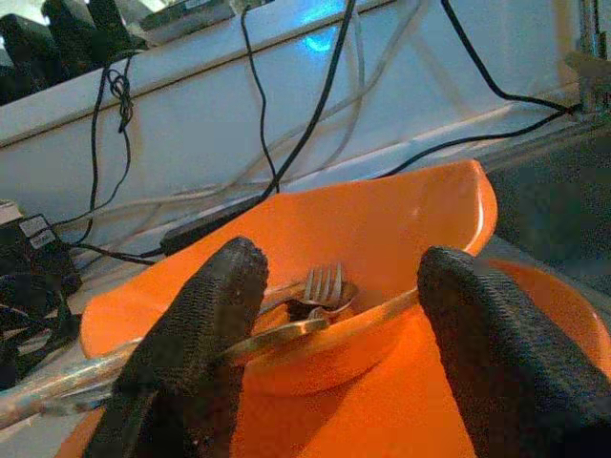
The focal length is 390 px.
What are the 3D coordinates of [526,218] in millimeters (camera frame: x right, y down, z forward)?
(236, -10, 417)

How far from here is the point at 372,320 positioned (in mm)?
122

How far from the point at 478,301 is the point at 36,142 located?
56.5 cm

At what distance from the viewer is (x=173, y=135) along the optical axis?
468 mm

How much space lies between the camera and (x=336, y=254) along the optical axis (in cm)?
25.5

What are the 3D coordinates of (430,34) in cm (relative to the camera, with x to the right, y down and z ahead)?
(13.9, -22.3, 44.1)

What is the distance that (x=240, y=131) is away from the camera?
465mm

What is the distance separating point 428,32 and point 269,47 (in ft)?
0.599

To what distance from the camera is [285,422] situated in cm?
16.2

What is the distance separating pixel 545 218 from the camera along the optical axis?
42.1cm

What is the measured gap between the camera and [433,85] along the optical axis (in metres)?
0.466

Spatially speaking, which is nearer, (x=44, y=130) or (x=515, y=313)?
(x=515, y=313)

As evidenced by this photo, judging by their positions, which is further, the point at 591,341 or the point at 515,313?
the point at 591,341

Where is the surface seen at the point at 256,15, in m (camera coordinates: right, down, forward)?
(-0.059, -0.236, 0.424)

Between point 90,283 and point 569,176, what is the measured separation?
57.6 centimetres

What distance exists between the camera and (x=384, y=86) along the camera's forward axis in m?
0.462

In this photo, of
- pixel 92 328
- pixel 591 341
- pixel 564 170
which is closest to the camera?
pixel 591 341

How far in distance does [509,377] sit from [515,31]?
1.656 feet

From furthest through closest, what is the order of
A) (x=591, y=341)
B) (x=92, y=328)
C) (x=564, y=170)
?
(x=564, y=170) → (x=92, y=328) → (x=591, y=341)

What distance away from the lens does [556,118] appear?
46.9 centimetres

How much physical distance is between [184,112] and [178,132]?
26 mm

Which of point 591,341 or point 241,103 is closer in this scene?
point 591,341

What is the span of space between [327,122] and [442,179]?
28.5 centimetres
